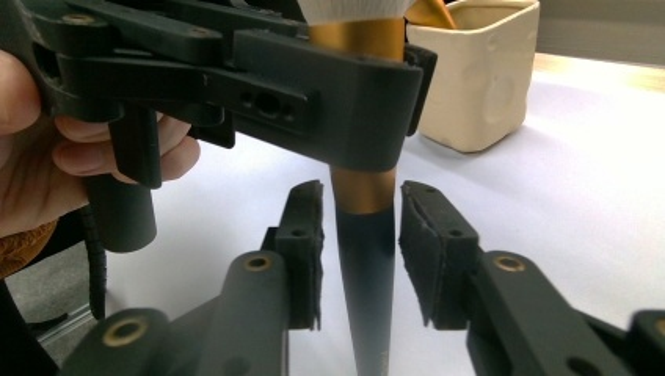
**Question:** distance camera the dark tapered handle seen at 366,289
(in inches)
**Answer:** ~4 inches

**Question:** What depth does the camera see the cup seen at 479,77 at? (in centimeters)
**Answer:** ~26 centimeters

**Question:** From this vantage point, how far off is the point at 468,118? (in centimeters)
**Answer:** ~28 centimeters

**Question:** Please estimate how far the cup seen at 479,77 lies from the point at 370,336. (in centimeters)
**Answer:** ~22 centimeters

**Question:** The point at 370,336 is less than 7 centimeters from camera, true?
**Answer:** No

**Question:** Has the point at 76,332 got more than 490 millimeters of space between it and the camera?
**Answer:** Yes

